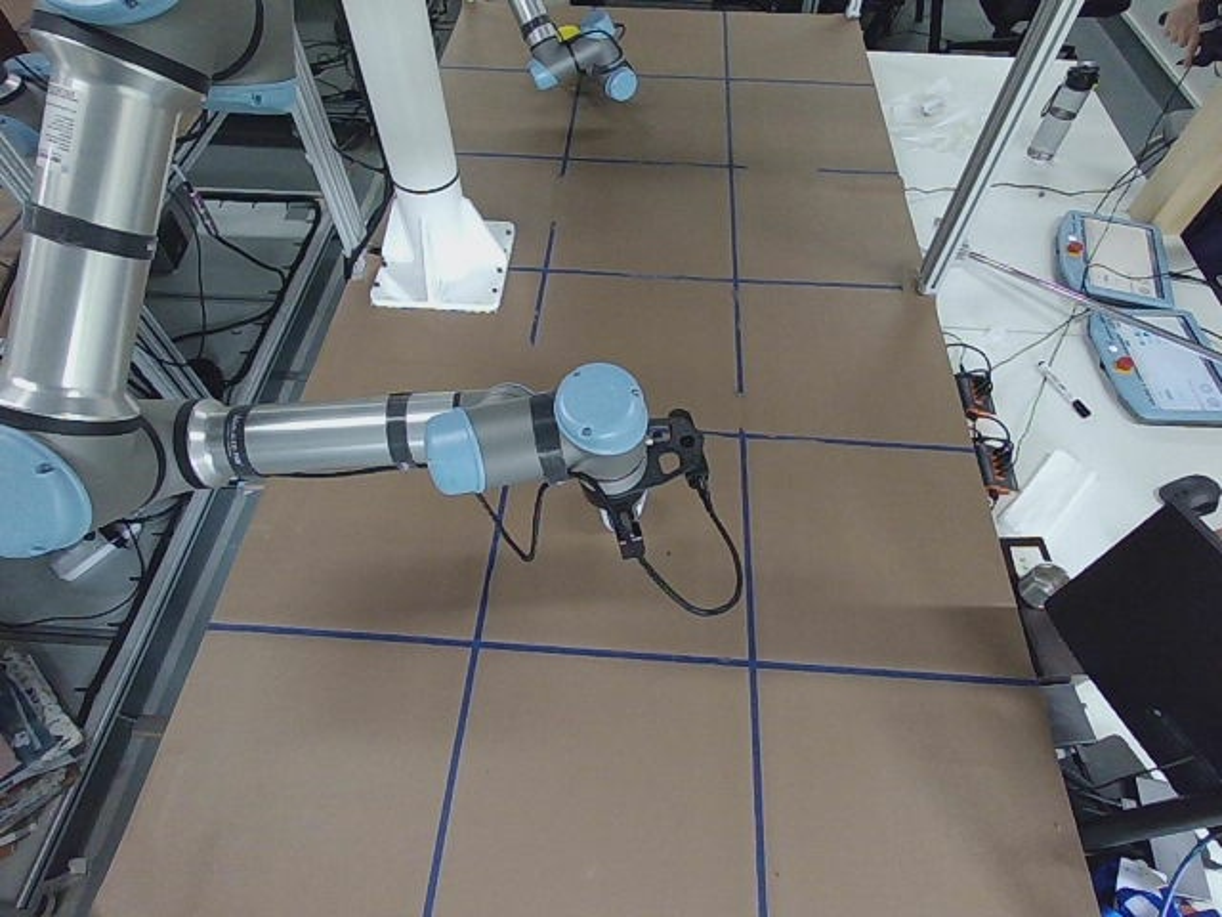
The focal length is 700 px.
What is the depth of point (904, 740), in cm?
94.9
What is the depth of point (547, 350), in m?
1.352
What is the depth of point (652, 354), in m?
1.347
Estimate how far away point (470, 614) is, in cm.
104.8
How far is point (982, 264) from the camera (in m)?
1.637
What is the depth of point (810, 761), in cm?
93.4
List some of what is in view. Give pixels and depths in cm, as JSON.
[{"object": "clear water bottle", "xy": [1066, 102], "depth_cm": 181.1}, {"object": "silver metal cup", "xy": [1041, 581], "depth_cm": 109.9}, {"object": "metal grabber stick", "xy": [1018, 274], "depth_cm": 163.1}, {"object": "aluminium frame post", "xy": [1049, 33], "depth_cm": 101.6}, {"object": "stack of magazines", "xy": [39, 742], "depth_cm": 152.0}, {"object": "white pedestal column", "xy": [436, 251], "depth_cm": 137.0}]
